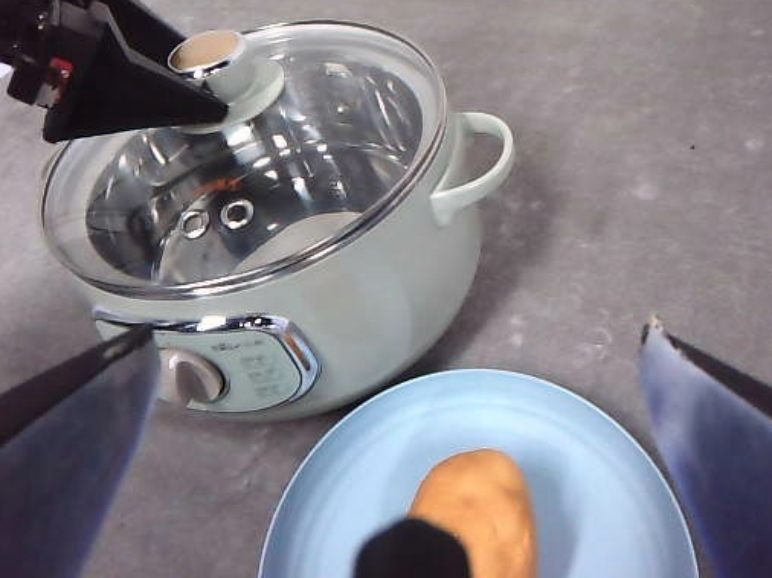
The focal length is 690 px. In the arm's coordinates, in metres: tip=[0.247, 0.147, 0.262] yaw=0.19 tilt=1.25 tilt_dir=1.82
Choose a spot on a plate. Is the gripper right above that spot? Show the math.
Plate: at (342, 496)
Going straight down, the gripper lands: below the image
Error right in the image ≈ -0.072 m
Error up in the image ≈ 0.099 m
Image right, in the arm's axes = (cos(yaw), sin(yaw)) = (cos(0.19), sin(0.19)) = (0.982, 0.189)
Image up, in the arm's axes = (-sin(yaw), cos(yaw)) = (-0.189, 0.982)
Move = error right · image right + error up · image up = -0.072 · (0.982, 0.189) + 0.099 · (-0.189, 0.982) = (-0.089, 0.084) m
New position = tip + move = (0.247, 0.147) + (-0.089, 0.084) = (0.158, 0.231) m
Distance to move = √((-0.089)² + 0.084²) = 0.122 m
Lined up (within 0.02 m)? 0.122 ≥ 0.02, so no
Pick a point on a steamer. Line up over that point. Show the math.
Steamer: at (389, 287)
Going straight down, the gripper lands: below the image
Error right in the image ≈ -0.031 m
Error up in the image ≈ 0.163 m
Image right, in the arm's axes = (cos(yaw), sin(yaw)) = (cos(0.19), sin(0.19)) = (0.982, 0.189)
Image up, in the arm's axes = (-sin(yaw), cos(yaw)) = (-0.189, 0.982)
Move = error right · image right + error up · image up = -0.031 · (0.982, 0.189) + 0.163 · (-0.189, 0.982) = (-0.061, 0.154) m
New position = tip + move = (0.247, 0.147) + (-0.061, 0.154) = (0.186, 0.301) m
Distance to move = √((-0.061)² + 0.154²) = 0.166 m
Lined up before moving (within 0.02 m)? 0.166 ≥ 0.02, so no
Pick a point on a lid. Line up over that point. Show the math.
Lid: at (336, 130)
Going straight down, the gripper lands: below the image
Error right in the image ≈ -0.072 m
Error up in the image ≈ 0.325 m
Image right, in the arm's axes = (cos(yaw), sin(yaw)) = (cos(0.19), sin(0.19)) = (0.982, 0.189)
Image up, in the arm's axes = (-sin(yaw), cos(yaw)) = (-0.189, 0.982)
Move = error right · image right + error up · image up = -0.072 · (0.982, 0.189) + 0.325 · (-0.189, 0.982) = (-0.132, 0.306) m
New position = tip + move = (0.247, 0.147) + (-0.132, 0.306) = (0.115, 0.453) m
Distance to move = √((-0.132)² + 0.306²) = 0.333 m
Lined up before moving (within 0.02 m)? 0.333 ≥ 0.02, so no
